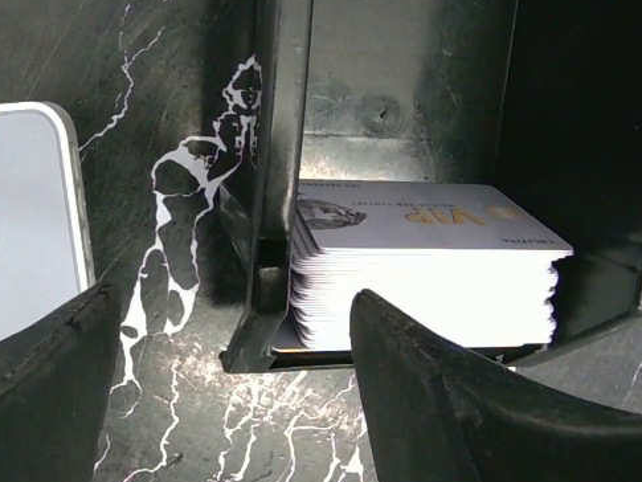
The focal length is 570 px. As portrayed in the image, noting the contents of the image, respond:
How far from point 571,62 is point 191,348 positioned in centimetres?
16.8

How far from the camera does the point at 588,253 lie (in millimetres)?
191

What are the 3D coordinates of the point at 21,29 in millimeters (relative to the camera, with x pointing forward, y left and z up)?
(180, 101, 72)

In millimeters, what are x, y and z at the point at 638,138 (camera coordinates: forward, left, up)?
(174, -89, 29)

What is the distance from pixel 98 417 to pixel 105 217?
0.315ft

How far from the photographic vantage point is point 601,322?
0.19m

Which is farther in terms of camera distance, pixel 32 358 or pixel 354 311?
pixel 354 311

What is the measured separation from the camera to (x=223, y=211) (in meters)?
0.21

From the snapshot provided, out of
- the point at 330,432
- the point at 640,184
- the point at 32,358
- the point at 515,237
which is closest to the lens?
the point at 32,358

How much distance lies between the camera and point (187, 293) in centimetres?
21.8

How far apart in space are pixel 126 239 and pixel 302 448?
0.12 m

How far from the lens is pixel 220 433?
23.6 centimetres

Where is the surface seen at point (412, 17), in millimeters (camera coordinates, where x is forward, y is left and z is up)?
(215, -33, 82)

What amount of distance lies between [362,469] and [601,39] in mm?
190

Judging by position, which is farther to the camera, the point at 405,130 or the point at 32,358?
the point at 405,130

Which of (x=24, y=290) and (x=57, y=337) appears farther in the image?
(x=24, y=290)

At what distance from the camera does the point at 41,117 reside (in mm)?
169

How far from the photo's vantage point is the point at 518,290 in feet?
0.62

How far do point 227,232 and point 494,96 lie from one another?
0.12 metres

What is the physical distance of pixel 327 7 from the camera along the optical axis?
0.20m

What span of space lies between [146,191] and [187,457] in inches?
4.44

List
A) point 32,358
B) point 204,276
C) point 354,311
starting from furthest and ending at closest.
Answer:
point 204,276 > point 354,311 > point 32,358

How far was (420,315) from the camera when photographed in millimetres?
182
